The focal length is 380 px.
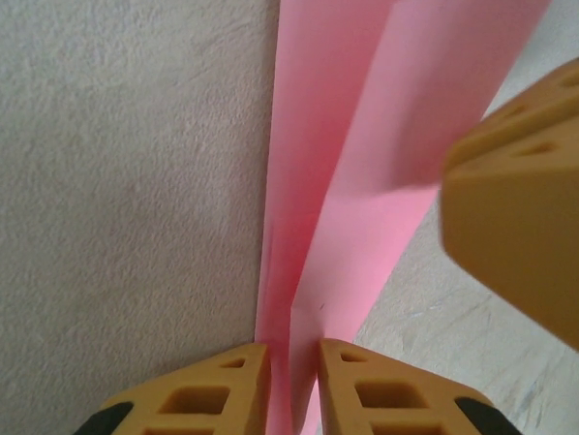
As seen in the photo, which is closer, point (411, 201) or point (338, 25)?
point (338, 25)

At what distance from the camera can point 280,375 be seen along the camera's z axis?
0.10 metres

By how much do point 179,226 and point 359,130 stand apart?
0.153 ft

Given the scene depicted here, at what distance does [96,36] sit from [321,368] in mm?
77

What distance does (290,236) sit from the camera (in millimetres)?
88

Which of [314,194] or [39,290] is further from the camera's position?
[314,194]

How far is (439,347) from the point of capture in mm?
137

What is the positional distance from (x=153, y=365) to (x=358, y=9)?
90mm

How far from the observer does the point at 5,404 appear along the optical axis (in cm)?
6.6

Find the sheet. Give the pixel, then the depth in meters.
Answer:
(368, 163), 0.092 meters

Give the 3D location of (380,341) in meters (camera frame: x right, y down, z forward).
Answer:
(0.028, 0.039, 0.118)

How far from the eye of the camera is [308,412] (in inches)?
4.11

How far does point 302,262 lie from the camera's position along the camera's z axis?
9.1 centimetres

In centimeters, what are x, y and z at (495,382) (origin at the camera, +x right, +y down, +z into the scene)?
(9.3, 7.4, 16.9)

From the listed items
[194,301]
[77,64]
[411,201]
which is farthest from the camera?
[411,201]

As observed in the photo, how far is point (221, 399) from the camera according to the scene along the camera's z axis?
0.07 metres

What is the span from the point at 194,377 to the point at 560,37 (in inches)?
6.42

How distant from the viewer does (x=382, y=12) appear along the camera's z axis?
0.288ft
